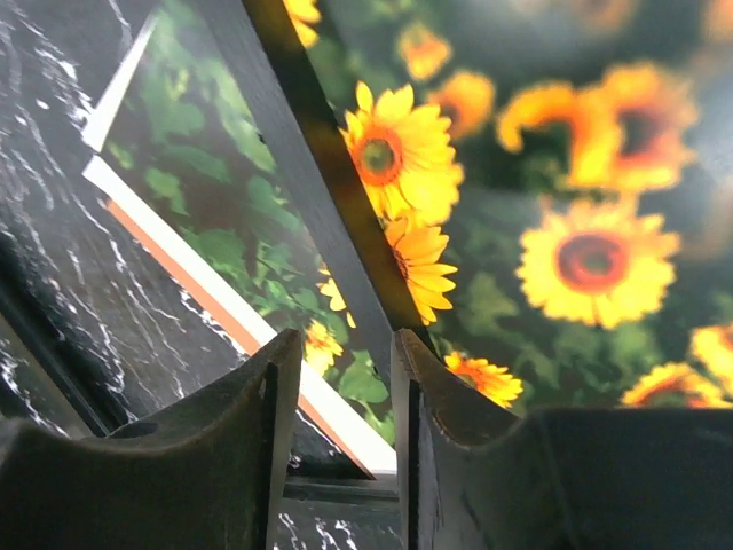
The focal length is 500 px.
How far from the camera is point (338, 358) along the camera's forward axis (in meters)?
0.278

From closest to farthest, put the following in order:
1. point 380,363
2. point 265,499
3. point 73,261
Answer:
point 265,499, point 380,363, point 73,261

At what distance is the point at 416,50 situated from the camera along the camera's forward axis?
0.179 m

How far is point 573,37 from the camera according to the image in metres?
0.158

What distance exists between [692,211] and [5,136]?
370 millimetres

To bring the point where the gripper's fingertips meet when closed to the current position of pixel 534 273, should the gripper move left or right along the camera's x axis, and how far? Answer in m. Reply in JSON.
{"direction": "right", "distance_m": 0.076}

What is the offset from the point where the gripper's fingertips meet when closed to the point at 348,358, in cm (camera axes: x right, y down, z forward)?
(-0.3, 2.7, 12.5)

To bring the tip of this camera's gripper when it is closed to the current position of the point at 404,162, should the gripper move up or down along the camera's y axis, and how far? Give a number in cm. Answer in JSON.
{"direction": "up", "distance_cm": 6.5}

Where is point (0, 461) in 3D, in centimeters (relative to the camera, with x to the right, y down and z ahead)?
(-2.4, 1.2, 3.2)

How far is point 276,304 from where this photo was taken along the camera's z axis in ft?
0.907

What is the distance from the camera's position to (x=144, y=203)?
279 millimetres

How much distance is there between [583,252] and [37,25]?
28.4 cm

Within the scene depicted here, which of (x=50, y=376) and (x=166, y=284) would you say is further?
(x=50, y=376)

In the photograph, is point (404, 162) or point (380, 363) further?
point (380, 363)

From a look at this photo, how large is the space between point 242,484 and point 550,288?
0.160 metres

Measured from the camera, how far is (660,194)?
0.557 feet

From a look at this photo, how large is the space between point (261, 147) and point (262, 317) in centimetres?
10.3

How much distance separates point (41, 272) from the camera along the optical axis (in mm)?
370

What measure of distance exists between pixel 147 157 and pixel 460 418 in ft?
0.784

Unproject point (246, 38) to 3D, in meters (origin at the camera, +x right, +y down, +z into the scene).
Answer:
(-0.043, -0.085, 0.178)

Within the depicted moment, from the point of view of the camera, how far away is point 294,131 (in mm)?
188

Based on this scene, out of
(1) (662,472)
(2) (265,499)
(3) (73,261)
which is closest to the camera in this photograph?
(1) (662,472)

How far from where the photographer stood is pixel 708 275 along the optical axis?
6.94 inches

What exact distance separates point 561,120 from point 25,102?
290 mm

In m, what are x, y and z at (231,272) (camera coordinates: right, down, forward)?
(-0.075, -0.002, 0.278)

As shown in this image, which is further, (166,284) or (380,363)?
(166,284)

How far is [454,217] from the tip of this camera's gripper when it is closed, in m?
0.084
